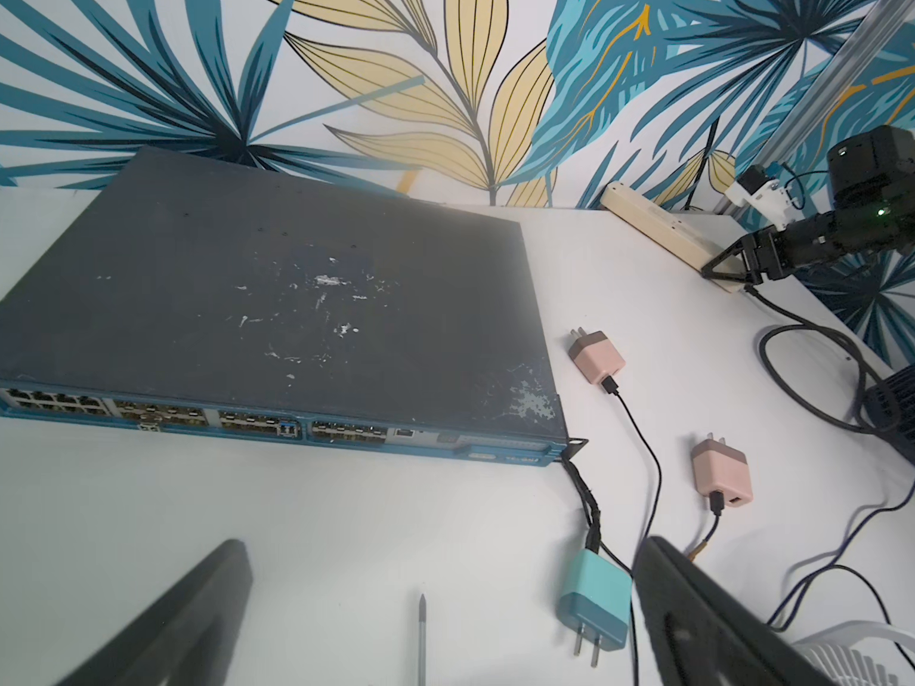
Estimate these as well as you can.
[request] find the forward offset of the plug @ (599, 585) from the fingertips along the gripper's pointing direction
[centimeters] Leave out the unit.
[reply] 11.3
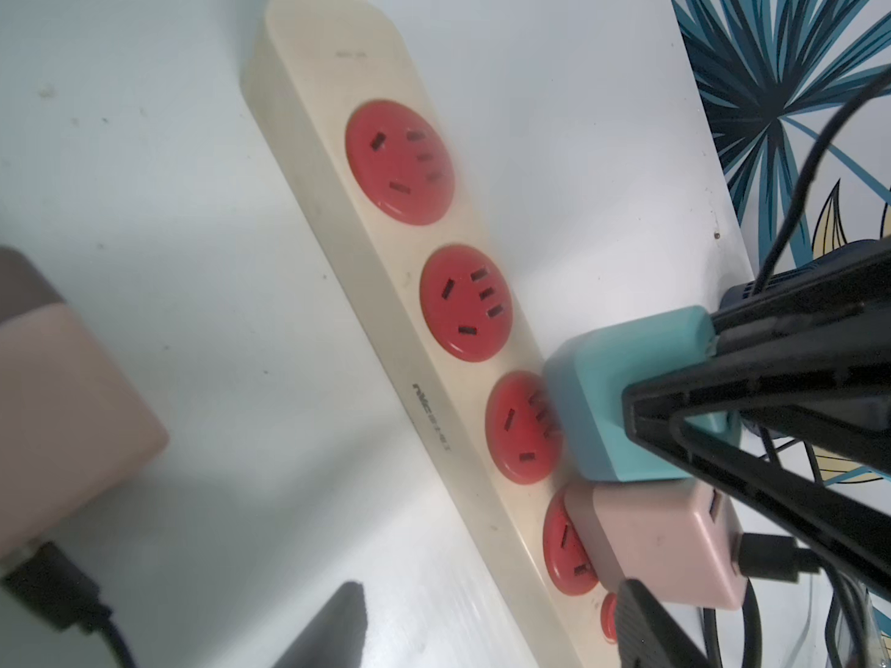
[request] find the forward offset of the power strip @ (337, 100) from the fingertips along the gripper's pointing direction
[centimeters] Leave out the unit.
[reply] 7.6
